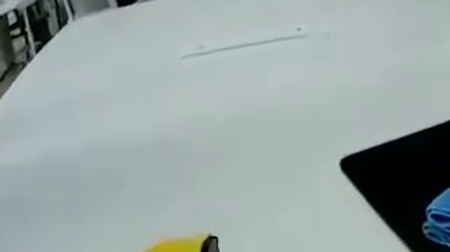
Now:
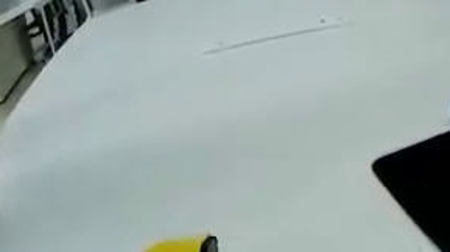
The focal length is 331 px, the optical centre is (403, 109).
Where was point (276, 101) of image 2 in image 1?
[253, 105]
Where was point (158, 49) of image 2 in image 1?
[139, 53]
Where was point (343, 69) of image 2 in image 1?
[318, 76]
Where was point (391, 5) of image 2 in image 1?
[367, 17]
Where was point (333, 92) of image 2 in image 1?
[308, 97]
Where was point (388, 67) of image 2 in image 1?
[361, 75]
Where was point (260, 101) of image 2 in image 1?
[238, 105]
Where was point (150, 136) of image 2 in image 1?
[131, 135]
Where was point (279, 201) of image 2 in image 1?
[254, 197]
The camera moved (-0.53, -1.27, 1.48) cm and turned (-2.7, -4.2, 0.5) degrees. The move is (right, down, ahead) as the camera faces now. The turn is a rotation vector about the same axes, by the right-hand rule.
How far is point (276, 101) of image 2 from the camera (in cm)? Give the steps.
Same point in image 1: (253, 105)
Lens distortion: too large to triangulate
Estimated depth ≈ 39.2 cm
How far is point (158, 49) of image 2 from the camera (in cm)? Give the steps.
Same point in image 1: (139, 53)
Lens distortion: too large to triangulate
Estimated depth ≈ 54.5 cm
